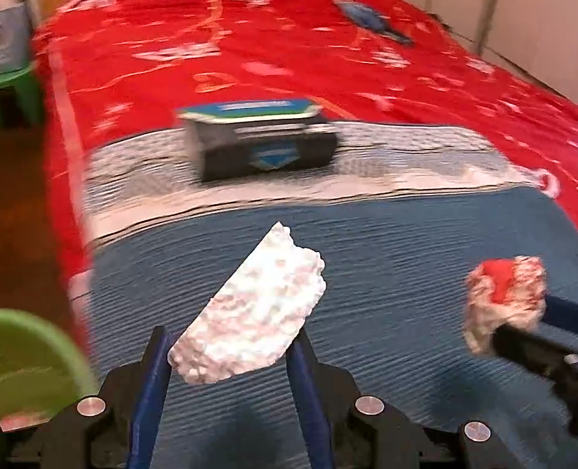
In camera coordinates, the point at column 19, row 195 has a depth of 1007 mm.
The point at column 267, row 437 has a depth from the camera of 210 mm.
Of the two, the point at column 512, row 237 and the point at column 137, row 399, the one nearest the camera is the point at column 137, row 399.
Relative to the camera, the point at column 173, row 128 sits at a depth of 447 mm.
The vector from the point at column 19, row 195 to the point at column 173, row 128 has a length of 933 mm.
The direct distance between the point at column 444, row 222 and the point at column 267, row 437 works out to 302 mm.
